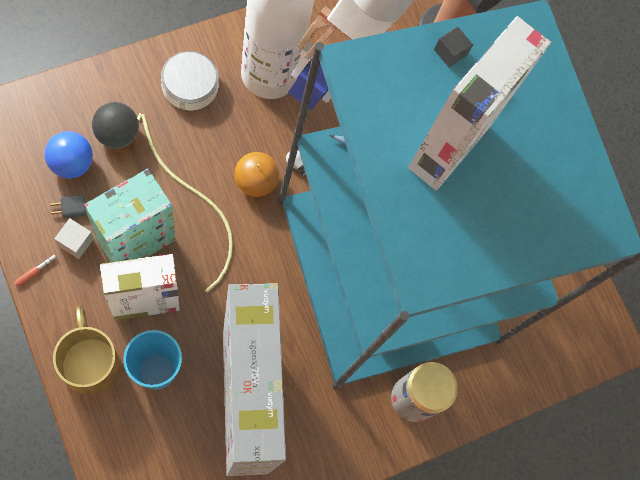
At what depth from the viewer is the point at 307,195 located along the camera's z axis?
139.3 cm

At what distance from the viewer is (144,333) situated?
1.220m

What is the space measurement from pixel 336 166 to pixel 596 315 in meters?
0.506

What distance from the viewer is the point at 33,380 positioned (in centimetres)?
194.6

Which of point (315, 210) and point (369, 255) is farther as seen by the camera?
point (315, 210)

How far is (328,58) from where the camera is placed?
0.946 metres

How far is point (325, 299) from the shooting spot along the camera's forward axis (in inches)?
53.20

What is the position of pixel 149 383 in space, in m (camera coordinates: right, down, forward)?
(-0.234, 0.197, 1.302)

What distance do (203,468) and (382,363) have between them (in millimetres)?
285

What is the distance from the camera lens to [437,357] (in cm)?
135.4

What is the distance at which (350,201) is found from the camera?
1.152 m

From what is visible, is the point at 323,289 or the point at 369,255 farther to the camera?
the point at 323,289

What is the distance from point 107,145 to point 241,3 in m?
0.992

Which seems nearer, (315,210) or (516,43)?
(516,43)

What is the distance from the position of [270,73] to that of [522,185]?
21.49 inches

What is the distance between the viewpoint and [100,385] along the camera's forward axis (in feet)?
4.086

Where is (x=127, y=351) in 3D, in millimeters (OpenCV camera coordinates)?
(-246, 142, 1212)

